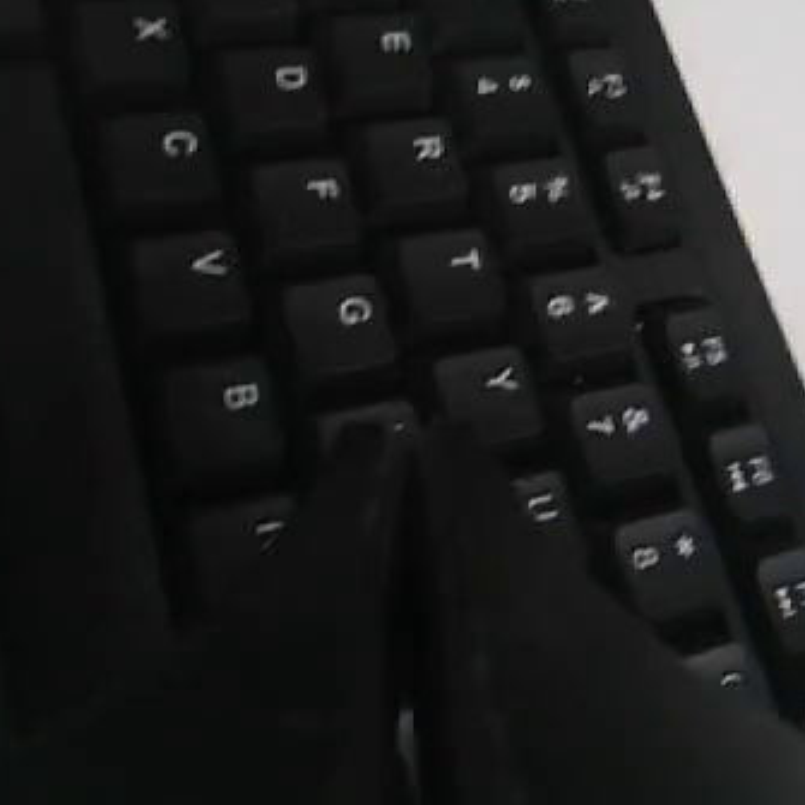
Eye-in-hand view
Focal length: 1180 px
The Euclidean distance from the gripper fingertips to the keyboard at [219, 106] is 7.7 cm.
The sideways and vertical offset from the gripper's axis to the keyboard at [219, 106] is 2.6 cm left and 3.2 cm up.
